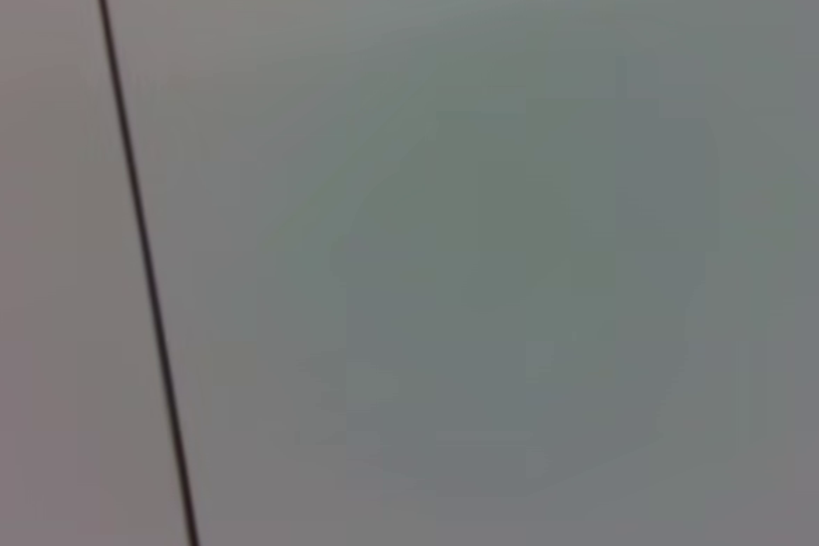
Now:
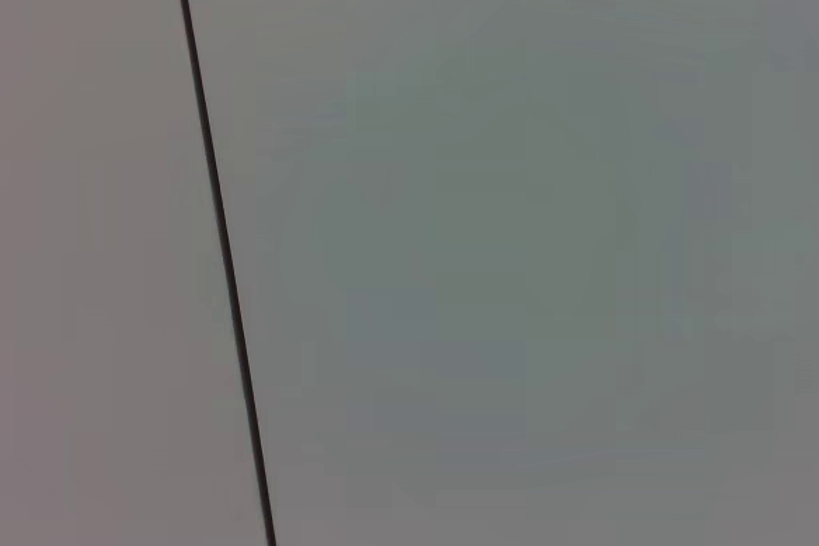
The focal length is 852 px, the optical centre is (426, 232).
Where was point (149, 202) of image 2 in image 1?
[93, 399]
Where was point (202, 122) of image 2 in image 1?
[152, 309]
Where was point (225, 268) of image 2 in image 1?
[175, 469]
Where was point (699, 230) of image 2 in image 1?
[680, 409]
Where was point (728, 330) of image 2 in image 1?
[717, 517]
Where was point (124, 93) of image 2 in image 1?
[67, 280]
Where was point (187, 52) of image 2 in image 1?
[136, 234]
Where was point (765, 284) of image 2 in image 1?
[752, 465]
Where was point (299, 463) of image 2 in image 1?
out of view
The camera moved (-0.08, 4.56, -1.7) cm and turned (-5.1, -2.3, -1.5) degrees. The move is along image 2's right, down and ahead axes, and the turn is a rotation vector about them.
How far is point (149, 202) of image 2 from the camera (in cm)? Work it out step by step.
In image 1: (93, 399)
Lens distortion: small
Without the rotation = (93, 399) rotated by (5.1, 2.3, 1.5) degrees = (133, 311)
Disparity in y = 311 − 202 = 109 px
Pixels from centre = 311 − 232 = 79 px
Depth = (focal length × move down − pixels from centre × move ahead) / disparity = (852 × 4.56 − 79 × (-1.7)) / 109 = (3885.12 − (-134.3)) / 109 = 4019.42 / 109 = 36.9 cm
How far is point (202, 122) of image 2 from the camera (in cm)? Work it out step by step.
In image 1: (152, 309)
Lens distortion: small
Without the rotation = (152, 309) rotated by (5.1, 2.3, 1.5) degrees = (189, 226)
Disparity in y = 226 − 122 = 104 px
Pixels from centre = 226 − 232 = -6 px
Depth = (focal length × move down − pixels from centre × move ahead) / disparity = (852 × 4.56 − (-6) × (-1.7)) / 104 = (3885.12 − 10.2) / 104 = 3874.92 / 104 = 37.3 cm
